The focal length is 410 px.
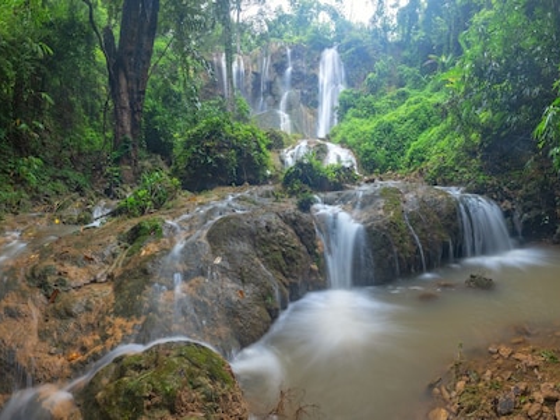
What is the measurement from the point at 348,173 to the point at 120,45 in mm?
6695

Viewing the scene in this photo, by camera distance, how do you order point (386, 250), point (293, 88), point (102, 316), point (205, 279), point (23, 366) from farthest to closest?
1. point (293, 88)
2. point (386, 250)
3. point (205, 279)
4. point (102, 316)
5. point (23, 366)

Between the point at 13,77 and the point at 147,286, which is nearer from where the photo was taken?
the point at 147,286

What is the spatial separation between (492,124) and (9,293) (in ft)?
33.2

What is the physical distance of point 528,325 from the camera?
4790mm

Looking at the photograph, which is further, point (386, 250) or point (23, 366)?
point (386, 250)

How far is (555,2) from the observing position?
7.03 meters

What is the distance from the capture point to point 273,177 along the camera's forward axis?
482 inches

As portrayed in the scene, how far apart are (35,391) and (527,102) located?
989 centimetres

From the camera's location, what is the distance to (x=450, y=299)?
5.80 m

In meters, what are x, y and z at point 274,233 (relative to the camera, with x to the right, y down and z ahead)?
(-0.10, 0.35, 5.98)

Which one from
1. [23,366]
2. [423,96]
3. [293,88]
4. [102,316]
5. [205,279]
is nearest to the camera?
[23,366]

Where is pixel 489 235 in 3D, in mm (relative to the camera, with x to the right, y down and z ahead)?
(4099, 494, 8311)

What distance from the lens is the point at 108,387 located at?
2.93 metres

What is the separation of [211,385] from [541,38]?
8.38m

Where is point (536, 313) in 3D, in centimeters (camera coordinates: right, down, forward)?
(310, 125, 515)

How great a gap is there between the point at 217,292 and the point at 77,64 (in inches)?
333

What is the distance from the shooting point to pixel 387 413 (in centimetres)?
342

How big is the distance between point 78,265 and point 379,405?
3561mm

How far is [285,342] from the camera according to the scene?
4738 mm

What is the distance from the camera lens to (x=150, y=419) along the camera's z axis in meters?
2.69

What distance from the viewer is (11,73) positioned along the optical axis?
300 inches

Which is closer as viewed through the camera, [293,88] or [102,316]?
[102,316]
